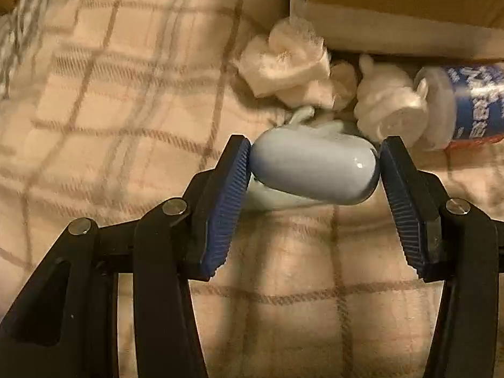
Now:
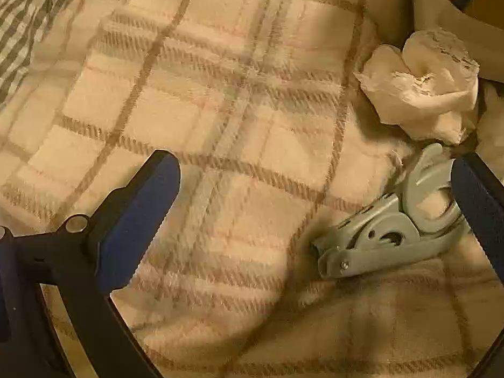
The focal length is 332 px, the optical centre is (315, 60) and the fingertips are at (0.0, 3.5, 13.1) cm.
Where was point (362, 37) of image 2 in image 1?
[238, 33]
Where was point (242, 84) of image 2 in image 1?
[151, 81]
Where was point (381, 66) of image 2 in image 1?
[252, 52]
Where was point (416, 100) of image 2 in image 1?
[273, 73]
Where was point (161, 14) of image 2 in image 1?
[93, 41]
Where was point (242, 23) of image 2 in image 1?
[149, 39]
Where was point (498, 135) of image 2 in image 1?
[369, 95]
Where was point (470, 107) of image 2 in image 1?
[328, 75]
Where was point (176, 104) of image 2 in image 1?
[106, 101]
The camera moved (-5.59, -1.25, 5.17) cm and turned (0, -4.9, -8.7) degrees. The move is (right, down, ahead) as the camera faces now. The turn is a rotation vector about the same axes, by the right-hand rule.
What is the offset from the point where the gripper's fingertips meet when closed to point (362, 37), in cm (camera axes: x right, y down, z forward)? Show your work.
Same point in image 1: (238, 33)
Lens distortion: small
Without the rotation = (238, 33) rotated by (0, 4.9, 8.7) degrees = (272, 24)
Disparity in x = 272 - 362 = -90 px
Pixels from centre = 272 - 315 = -43 px
Depth = (focal length * move right - pixels from centre * move ahead) / disparity = (332 * (-5.59) - (-43) * 5.17) / (-90) = (-1855.88 - (-222.31)) / (-90) = -1633.57 / (-90) = 18.2 cm
Right of the camera = (x - centre x) * depth / focal length = (362 - 315) * 18.2 / 332 = 2.6 cm
Down from the camera = (y - centre y) * depth / focal length = (37 - 60) * 18.2 / 332 = -1.3 cm
From the fingertips = (right, down, depth) - fingertips = (2.6, -1.3, 18.2) - (0.0, 3.5, 13.1) = (2.6, -4.8, 5.1) cm
Would the fingertips close on that exact spot? no
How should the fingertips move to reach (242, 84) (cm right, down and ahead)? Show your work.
Same point in image 1: (151, 81)
Lens distortion: too large to triangulate
Depth: about 15.1 cm
Right of the camera = (x - centre x) * depth / focal length = (242 - 315) * 15.1 / 332 = -3.3 cm
Down from the camera = (y - centre y) * depth / focal length = (84 - 60) * 15.1 / 332 = 1.1 cm
From the fingertips = (right, down, depth) - fingertips = (-3.3, 1.1, 15.1) - (0.0, 3.5, 13.1) = (-3.3, -2.4, 2.0) cm
Would the fingertips close on that exact spot? no
